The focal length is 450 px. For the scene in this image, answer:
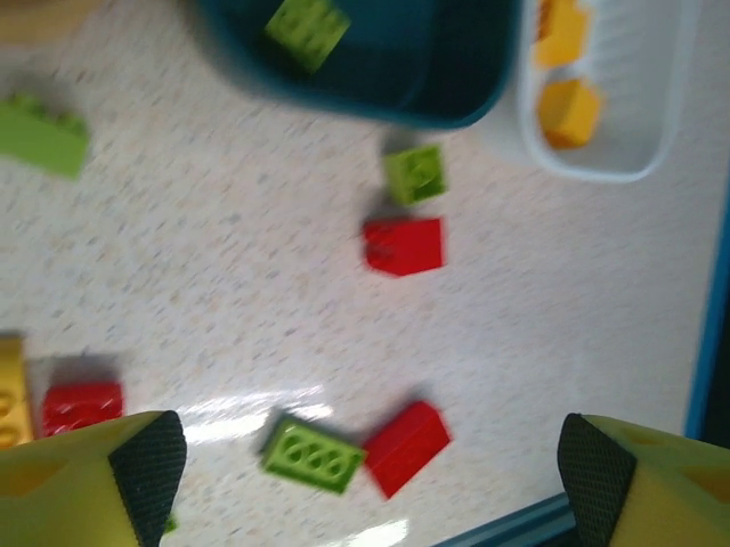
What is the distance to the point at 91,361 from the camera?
0.21 meters

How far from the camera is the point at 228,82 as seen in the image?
0.23 meters

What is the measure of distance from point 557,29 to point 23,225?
328 mm

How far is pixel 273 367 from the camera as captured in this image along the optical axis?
0.26 metres

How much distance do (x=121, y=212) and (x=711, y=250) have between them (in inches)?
24.42

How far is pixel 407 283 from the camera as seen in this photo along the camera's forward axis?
0.30 m

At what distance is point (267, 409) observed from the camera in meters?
0.27

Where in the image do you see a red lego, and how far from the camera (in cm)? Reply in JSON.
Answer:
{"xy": [406, 446], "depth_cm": 29.6}

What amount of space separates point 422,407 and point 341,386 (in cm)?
6.4

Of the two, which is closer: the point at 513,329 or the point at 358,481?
the point at 358,481

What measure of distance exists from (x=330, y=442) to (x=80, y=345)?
6.01 inches

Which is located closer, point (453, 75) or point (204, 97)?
point (204, 97)

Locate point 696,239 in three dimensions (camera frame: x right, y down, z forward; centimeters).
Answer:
(38.0, -3.8, 50.4)

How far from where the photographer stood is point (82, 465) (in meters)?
0.07

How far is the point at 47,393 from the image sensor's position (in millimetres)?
198

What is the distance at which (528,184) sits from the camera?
0.35 metres

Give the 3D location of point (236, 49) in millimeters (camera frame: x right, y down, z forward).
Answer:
(-48, -84, 165)

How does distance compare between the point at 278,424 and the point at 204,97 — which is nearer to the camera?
the point at 204,97

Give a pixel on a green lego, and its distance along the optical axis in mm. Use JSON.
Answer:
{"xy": [310, 452], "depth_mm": 273}
